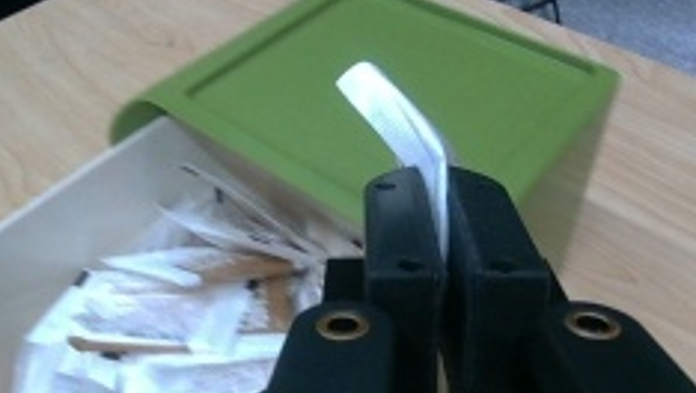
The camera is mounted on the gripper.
Q: Pixel (x=114, y=328) farther than pixel (x=539, y=305) by? Reply in plain English.
A: Pixel (x=114, y=328) is more remote from the camera than pixel (x=539, y=305) by 14.5 centimetres.
Q: Can you estimate how far pixel (x=423, y=242) is from the slid-back green lid at (x=450, y=93)? Reply in plain English.
A: The 3D distance between the slid-back green lid at (x=450, y=93) and pixel (x=423, y=242) comes to 16.5 centimetres.
Q: Does the camera see pixel (x=423, y=242) at a greater distance than the slid-back green lid at (x=450, y=93)? Return a boolean.
A: False
